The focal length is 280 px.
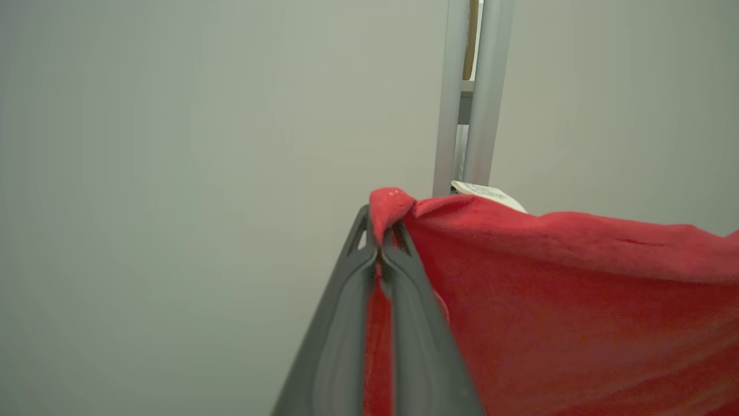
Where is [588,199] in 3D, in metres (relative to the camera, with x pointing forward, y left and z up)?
(0.441, -0.351, -0.003)

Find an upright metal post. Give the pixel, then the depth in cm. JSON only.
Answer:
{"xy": [487, 104], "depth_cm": 40.1}

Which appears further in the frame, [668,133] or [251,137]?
[668,133]

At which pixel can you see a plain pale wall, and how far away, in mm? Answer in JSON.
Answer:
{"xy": [174, 174], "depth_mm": 391}

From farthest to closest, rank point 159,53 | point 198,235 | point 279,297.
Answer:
point 279,297, point 198,235, point 159,53

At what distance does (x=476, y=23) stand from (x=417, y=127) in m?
0.16

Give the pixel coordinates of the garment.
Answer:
(578, 306)

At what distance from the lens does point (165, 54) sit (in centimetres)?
35.2

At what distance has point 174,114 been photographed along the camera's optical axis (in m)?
0.37

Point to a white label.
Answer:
(487, 193)

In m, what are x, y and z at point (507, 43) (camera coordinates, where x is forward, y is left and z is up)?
(0.379, -0.190, 0.212)

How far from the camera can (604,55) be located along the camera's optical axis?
0.39 m

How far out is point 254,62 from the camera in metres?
0.36

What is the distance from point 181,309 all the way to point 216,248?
12.7 centimetres

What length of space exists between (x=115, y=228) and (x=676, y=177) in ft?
2.92

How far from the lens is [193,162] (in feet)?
1.28

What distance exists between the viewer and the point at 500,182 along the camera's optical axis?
424 mm

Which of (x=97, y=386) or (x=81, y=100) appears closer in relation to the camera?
(x=81, y=100)

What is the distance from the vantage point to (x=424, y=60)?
15.04 inches

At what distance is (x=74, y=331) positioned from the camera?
1.426 feet

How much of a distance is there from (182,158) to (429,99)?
0.35 meters
